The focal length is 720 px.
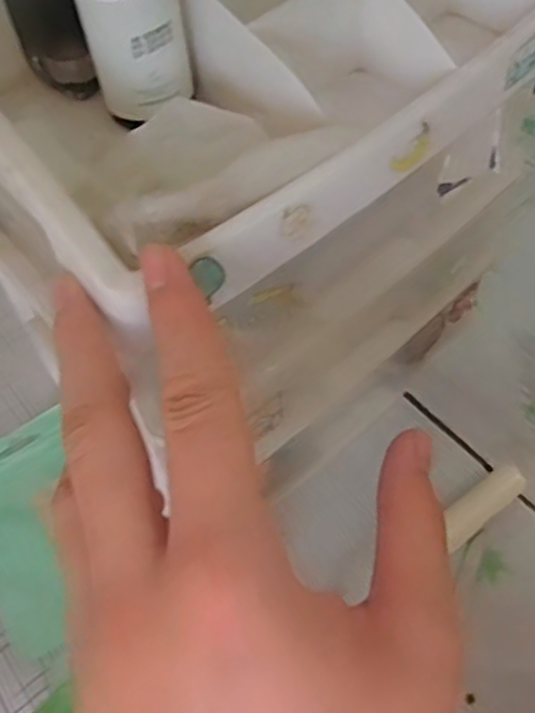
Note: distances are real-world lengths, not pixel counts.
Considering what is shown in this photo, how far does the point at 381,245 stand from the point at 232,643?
0.645ft

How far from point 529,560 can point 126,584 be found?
0.275 metres

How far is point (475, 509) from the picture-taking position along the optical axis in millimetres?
409

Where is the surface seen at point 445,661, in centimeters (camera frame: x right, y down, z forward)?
(4.5, 7.7, 19.2)

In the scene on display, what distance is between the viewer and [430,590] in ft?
0.657

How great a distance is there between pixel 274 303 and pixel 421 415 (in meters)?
0.192

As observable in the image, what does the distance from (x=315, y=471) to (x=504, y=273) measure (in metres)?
0.202

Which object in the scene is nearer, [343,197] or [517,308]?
[343,197]

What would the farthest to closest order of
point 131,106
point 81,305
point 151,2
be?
1. point 131,106
2. point 151,2
3. point 81,305

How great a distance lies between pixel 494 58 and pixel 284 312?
0.425ft

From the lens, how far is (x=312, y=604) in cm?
18.5

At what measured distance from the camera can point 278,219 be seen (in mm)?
238

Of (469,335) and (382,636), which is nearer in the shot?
(382,636)

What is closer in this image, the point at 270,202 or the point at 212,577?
the point at 212,577

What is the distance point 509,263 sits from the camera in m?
0.503

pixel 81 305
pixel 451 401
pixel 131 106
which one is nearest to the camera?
pixel 81 305

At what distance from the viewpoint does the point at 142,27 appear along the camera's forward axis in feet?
0.828

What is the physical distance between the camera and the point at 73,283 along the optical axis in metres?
0.227

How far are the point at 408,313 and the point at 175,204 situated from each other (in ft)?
0.671

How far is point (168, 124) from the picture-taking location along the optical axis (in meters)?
0.253

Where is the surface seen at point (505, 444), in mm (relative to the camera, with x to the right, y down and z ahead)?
(139, 51, 431)

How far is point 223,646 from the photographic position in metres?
0.175

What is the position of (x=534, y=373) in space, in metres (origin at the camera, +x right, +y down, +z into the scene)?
(0.167, 0.010, 0.457)
